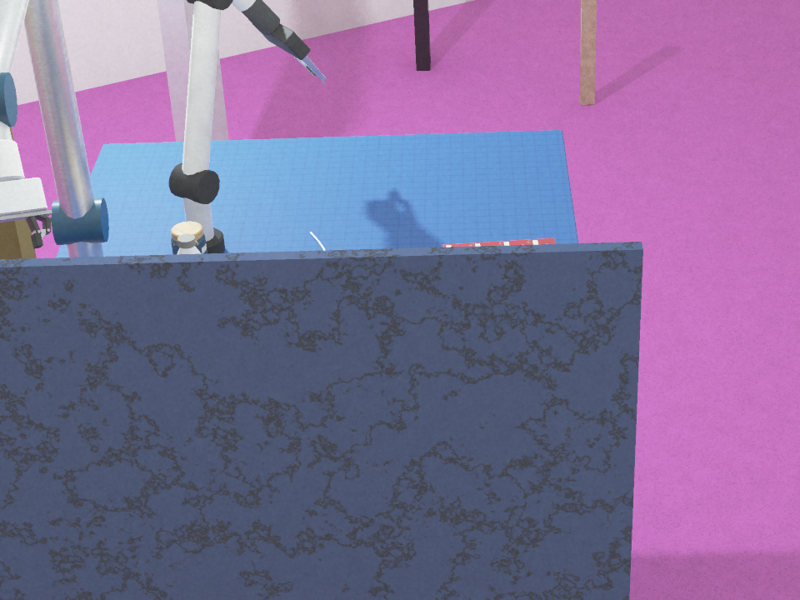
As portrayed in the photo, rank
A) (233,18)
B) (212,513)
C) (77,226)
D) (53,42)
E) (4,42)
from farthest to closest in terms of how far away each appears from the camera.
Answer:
(233,18)
(77,226)
(53,42)
(4,42)
(212,513)

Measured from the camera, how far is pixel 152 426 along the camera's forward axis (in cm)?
211.6

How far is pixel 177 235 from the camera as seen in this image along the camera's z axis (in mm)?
2839

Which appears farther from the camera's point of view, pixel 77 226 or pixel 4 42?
pixel 77 226

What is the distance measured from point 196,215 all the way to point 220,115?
1.923 m

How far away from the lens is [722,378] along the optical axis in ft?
13.784

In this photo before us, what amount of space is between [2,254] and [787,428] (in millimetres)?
2021

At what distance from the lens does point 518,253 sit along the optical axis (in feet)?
6.434

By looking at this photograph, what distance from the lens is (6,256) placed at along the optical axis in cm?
389.4

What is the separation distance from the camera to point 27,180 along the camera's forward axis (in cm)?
234.6

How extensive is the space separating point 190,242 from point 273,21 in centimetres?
58.3

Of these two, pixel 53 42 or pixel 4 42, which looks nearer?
pixel 4 42

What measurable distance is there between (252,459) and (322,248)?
0.916 metres

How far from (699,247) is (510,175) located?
5.627ft

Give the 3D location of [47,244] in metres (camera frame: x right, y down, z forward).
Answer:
(-1.119, -0.176, 5.005)

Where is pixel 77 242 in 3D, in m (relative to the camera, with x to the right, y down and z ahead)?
(-0.583, -0.103, 2.852)

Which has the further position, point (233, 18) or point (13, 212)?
point (233, 18)

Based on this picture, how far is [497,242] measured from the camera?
2.884 meters

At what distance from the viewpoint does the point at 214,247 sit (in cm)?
297.6

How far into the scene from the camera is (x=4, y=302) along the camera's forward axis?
2.018m

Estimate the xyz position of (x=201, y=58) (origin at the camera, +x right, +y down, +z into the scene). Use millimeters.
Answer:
(-359, -436, 2843)

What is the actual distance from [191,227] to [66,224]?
0.730ft

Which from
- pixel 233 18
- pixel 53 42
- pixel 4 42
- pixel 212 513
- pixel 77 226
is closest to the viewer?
pixel 212 513
